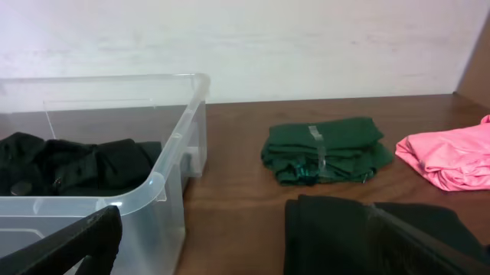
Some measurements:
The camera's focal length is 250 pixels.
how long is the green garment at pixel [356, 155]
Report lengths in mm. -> The physical length of the green garment at pixel [356, 155] comes to roughly 194 millimeters.
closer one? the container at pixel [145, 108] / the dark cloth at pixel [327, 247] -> In the comparison between the container at pixel [145, 108] and the dark cloth at pixel [327, 247], the closer to the camera is the dark cloth.
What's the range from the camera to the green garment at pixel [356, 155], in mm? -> The distance between the lens and the green garment at pixel [356, 155] is 349 millimeters.
